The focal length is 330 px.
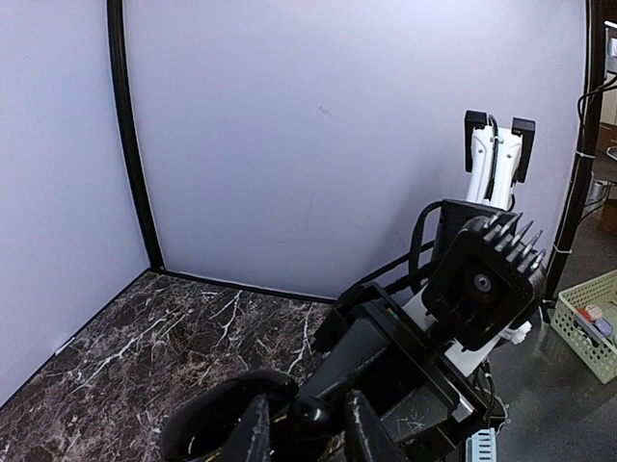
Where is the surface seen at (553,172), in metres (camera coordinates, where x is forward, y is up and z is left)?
(0.500, 0.114, -0.487)

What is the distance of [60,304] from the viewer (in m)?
0.591

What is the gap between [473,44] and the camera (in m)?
0.455

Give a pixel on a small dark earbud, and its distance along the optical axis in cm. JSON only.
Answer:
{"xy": [310, 414], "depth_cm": 9.3}

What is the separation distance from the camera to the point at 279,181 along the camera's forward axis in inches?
27.35

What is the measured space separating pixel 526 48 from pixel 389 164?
0.349 meters

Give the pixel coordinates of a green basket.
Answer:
(590, 322)

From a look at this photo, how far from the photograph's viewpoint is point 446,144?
552 mm

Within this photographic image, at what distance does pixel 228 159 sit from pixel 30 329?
1.902 feet

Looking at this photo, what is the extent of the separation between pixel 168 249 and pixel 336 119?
0.603 m

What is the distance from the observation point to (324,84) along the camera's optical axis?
0.574 meters

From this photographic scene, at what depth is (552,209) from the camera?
0.528 meters

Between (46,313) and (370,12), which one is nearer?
(370,12)

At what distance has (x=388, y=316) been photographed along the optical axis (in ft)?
0.512

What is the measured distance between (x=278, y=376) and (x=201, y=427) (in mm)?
32

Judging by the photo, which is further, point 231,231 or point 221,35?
point 231,231

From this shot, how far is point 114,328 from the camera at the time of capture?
630 millimetres

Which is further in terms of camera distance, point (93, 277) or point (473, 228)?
point (93, 277)

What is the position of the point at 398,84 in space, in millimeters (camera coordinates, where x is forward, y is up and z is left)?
(533, 264, -175)
